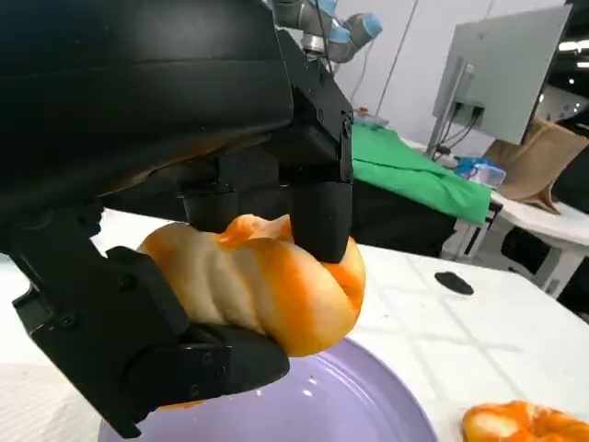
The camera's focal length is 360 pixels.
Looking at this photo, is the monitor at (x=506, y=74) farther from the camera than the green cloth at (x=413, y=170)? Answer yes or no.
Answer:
Yes
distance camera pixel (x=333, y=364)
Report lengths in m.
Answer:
0.291 m
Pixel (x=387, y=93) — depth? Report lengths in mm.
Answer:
2015 mm
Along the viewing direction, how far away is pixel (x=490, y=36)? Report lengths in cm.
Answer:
115.1 cm
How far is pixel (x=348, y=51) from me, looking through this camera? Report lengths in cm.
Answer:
116.7 cm
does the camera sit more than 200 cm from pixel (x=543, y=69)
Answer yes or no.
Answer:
No
